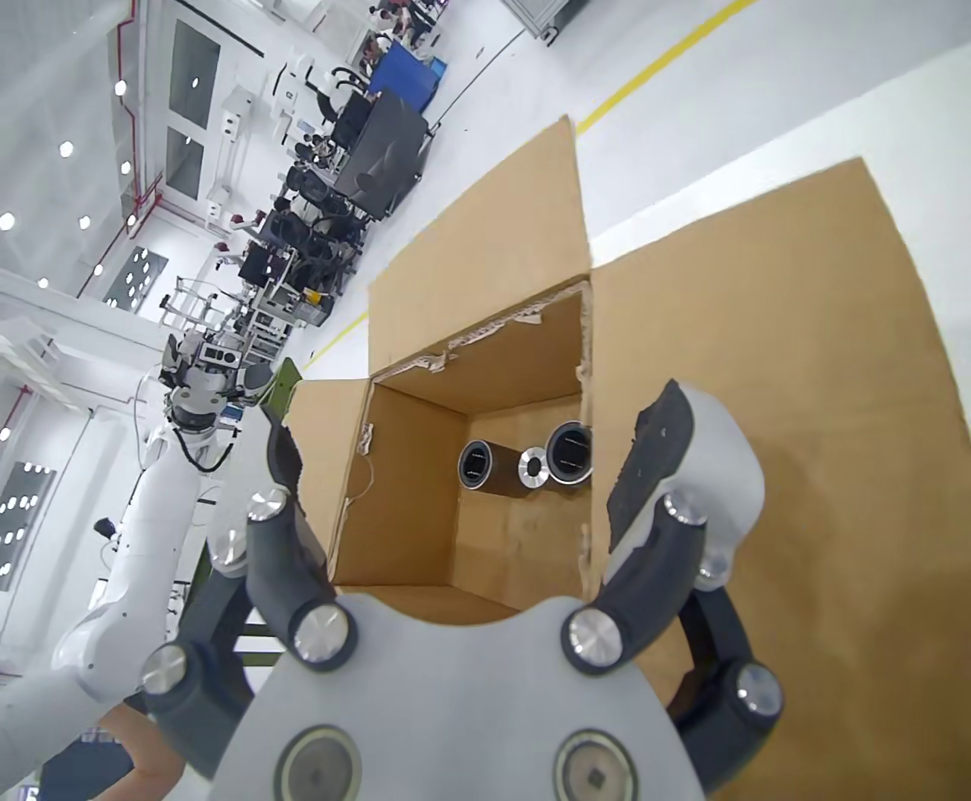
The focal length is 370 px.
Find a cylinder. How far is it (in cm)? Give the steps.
Position in the image: (487, 466)
Opposite edges: (490, 493), (499, 445)
Apparent span = sqrt((499 - 490)^2 + (493 - 445)^2) = 49 px
True span ≈ 4.8 cm
Depth = focal length * true span / apparent span = 370 * 4.8 / 49 = 36.2 cm
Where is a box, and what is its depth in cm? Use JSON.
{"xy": [787, 304], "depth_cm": 11.7}
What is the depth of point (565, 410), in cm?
38.5
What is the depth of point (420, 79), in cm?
393.5
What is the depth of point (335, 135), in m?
3.376
